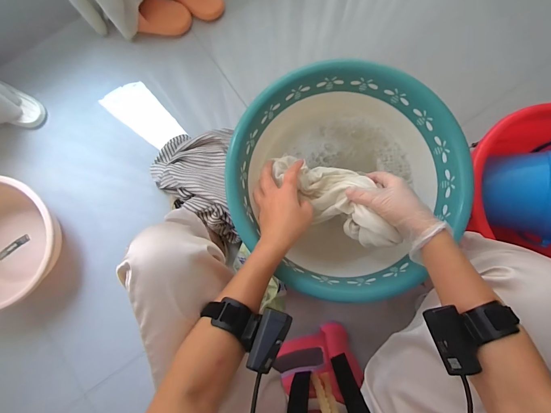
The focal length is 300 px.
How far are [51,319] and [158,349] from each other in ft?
2.364

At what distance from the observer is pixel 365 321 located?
78.1 centimetres

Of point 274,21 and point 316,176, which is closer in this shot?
point 316,176

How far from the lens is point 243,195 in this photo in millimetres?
488

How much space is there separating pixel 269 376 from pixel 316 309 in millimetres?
339

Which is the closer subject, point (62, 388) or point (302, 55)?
point (62, 388)

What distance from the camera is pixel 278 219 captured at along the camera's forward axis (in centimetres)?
42.7

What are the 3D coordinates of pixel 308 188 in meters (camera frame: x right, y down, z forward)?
(0.055, -0.029, 0.499)

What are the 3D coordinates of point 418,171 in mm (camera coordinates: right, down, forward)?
(263, -65, 560)

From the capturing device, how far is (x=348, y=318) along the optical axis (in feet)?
2.592

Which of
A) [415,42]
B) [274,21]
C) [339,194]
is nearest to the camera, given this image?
[339,194]

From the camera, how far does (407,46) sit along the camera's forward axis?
6.925 ft

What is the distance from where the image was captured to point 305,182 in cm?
49.4

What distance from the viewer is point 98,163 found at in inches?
46.15

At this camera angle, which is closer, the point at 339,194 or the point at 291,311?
the point at 339,194

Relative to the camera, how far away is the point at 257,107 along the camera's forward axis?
48.0 centimetres

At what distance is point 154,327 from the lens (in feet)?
1.192

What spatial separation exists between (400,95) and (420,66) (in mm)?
2056

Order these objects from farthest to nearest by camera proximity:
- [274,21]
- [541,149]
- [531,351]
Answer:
[274,21]
[541,149]
[531,351]

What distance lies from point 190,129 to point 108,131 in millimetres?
436

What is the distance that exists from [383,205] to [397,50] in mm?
2169

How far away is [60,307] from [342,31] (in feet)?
6.247

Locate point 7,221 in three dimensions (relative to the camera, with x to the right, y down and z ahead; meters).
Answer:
(-0.741, 0.041, 0.843)
